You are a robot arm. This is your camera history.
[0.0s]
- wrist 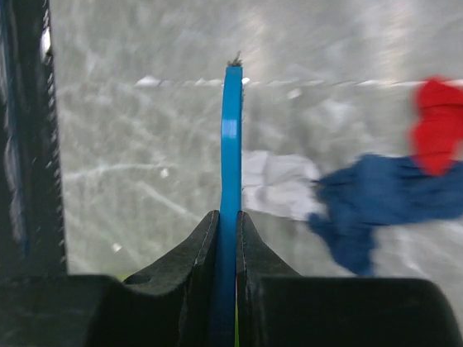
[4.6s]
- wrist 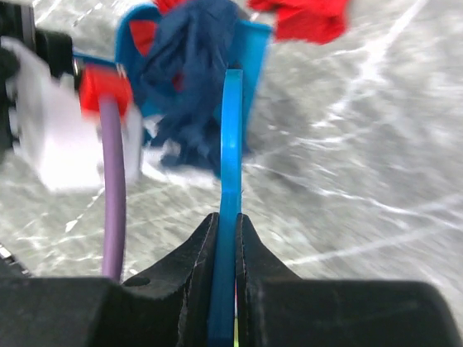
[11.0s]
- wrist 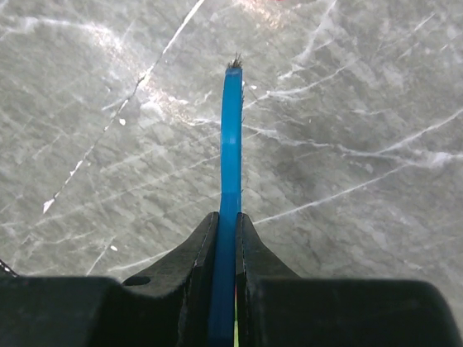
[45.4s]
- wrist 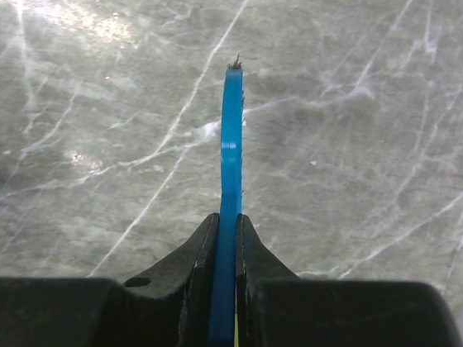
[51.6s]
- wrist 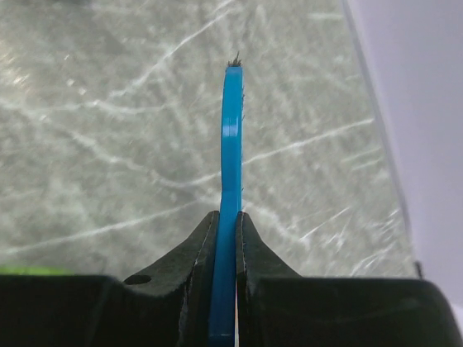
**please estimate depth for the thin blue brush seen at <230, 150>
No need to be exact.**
13 cm

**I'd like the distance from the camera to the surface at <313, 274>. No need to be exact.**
43 cm

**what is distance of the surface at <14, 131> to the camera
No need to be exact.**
25 cm

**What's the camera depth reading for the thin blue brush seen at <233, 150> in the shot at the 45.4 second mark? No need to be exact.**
13 cm

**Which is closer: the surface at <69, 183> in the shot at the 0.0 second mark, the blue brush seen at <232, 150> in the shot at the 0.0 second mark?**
the blue brush seen at <232, 150> in the shot at the 0.0 second mark

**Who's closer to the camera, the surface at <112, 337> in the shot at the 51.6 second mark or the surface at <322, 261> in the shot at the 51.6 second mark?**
the surface at <112, 337> in the shot at the 51.6 second mark

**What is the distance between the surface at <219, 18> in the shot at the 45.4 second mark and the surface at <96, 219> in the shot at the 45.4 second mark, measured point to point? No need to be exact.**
20 cm

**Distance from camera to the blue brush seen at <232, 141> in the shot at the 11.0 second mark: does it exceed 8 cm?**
yes

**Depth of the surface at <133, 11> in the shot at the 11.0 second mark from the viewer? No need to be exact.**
28 cm

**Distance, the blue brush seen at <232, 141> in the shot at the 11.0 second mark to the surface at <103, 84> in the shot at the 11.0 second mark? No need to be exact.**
22 cm

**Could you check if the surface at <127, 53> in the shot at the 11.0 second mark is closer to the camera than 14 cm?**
no

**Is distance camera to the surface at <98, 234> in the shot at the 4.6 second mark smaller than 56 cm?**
yes

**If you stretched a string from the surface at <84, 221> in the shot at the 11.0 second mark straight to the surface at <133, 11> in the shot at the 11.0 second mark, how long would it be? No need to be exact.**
22 cm

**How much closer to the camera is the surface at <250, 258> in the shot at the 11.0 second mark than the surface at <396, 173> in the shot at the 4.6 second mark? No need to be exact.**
15 cm

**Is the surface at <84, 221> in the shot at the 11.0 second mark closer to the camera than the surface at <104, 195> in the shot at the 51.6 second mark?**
no

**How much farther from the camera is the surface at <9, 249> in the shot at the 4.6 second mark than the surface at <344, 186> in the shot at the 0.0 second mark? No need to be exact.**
16 cm

